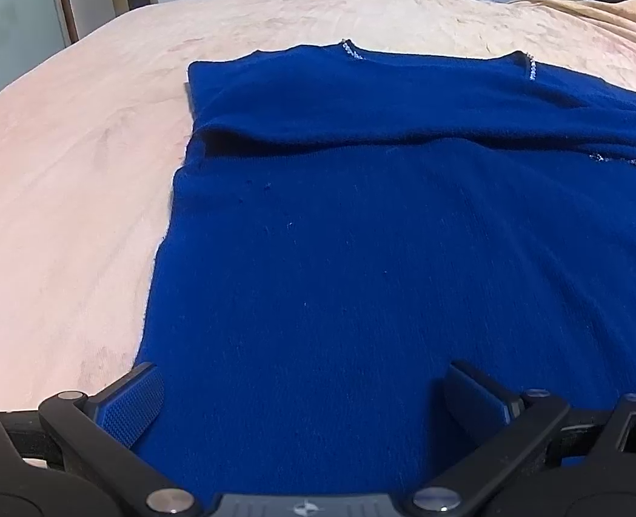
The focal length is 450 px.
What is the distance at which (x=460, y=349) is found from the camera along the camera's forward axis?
160 mm

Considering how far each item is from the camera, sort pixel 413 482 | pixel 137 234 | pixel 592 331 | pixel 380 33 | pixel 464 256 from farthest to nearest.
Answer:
pixel 380 33
pixel 137 234
pixel 464 256
pixel 592 331
pixel 413 482

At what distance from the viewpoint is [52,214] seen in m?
0.24

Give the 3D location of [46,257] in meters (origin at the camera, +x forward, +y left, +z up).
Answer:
(0.212, 0.144, 0.000)

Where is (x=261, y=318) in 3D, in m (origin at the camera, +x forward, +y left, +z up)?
(0.176, 0.022, -0.023)

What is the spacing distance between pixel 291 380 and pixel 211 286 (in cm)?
5.8

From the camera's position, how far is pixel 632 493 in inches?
2.09

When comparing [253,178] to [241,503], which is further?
[253,178]

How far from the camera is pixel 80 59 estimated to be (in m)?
0.48

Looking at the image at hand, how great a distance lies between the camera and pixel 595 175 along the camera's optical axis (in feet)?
0.82

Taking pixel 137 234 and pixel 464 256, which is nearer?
pixel 464 256

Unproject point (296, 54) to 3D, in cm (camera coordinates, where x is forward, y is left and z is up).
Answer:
(35.8, 1.8, 17.3)

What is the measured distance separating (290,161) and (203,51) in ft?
0.89

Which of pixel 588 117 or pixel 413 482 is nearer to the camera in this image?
pixel 413 482

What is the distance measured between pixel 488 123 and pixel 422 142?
0.173ft

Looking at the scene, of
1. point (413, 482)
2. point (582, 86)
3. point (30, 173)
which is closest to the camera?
point (413, 482)

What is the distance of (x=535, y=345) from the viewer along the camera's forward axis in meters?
0.16

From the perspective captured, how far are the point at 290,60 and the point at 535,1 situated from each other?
0.65 meters

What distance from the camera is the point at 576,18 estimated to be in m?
0.60

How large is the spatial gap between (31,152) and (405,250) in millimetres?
292

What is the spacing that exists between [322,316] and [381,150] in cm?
13.1

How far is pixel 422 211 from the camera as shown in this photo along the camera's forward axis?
221mm

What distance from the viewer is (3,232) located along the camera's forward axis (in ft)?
0.75
